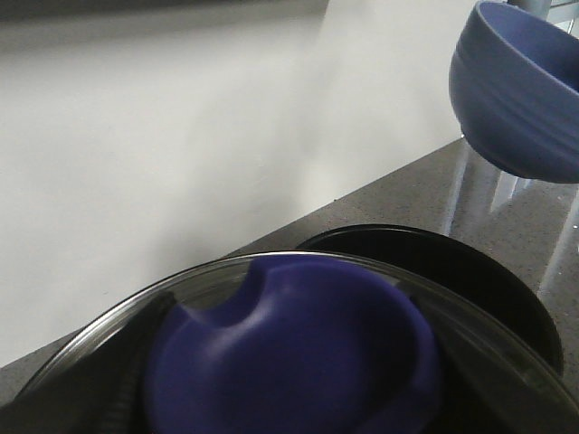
1. Given the gripper's current pointing direction, how far ahead of the fingertips is the light-blue bowl @ (513, 80), in cm?
16.6 centimetres
2. If the end effector should aim straight at the light-blue bowl @ (513, 80), what in-plane move is needed, in cm?
13.0 centimetres right, 4.5 centimetres up
